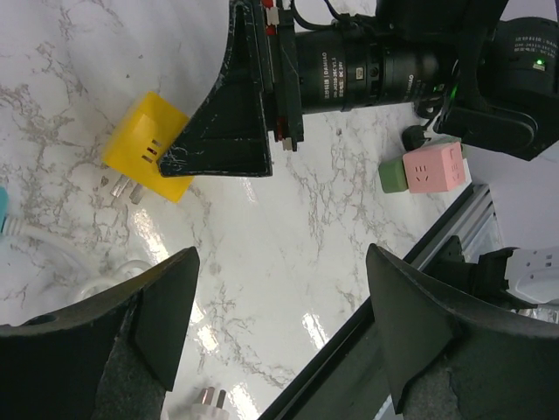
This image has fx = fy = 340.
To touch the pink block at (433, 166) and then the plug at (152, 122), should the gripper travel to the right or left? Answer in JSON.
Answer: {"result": "left"}
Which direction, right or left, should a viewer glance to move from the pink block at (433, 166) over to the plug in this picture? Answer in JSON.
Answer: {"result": "left"}
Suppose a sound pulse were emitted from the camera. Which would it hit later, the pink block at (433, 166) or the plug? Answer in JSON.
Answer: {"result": "the pink block"}
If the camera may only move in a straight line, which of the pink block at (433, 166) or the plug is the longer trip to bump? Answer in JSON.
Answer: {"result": "the pink block"}
